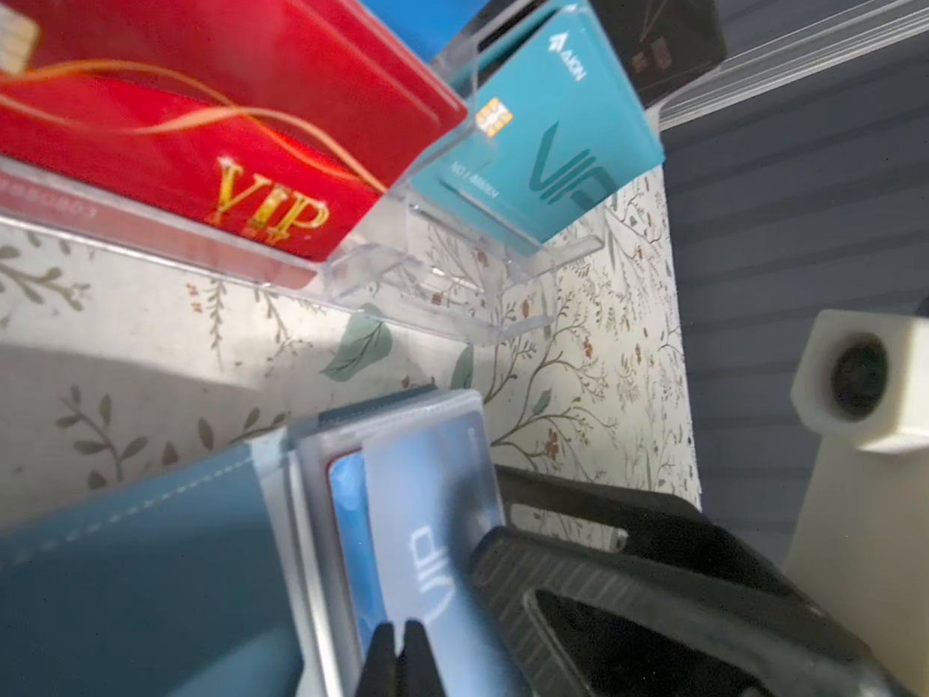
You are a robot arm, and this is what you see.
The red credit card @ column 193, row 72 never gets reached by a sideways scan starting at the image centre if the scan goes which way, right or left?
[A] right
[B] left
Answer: A
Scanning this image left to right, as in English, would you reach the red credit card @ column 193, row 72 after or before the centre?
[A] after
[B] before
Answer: B
